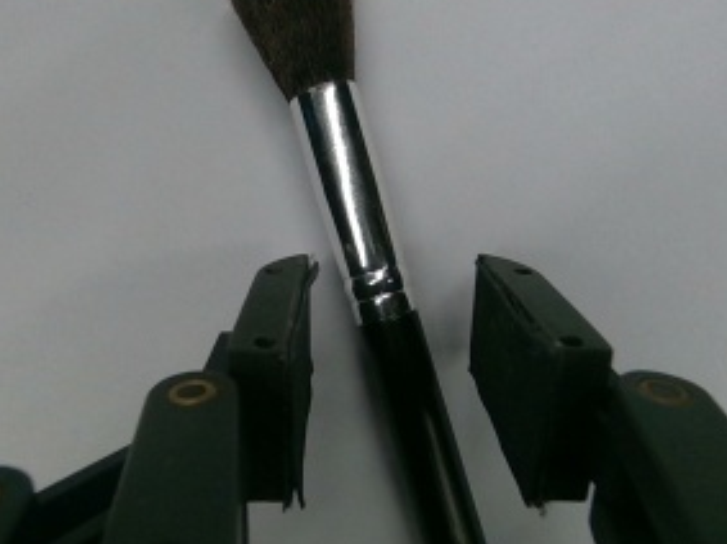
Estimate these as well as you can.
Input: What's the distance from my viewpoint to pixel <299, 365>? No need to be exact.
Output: 8 centimetres
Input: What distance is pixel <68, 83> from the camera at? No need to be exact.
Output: 12 centimetres
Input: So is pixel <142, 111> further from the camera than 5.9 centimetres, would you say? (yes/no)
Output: yes
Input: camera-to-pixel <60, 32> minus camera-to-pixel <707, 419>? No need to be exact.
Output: 5 centimetres
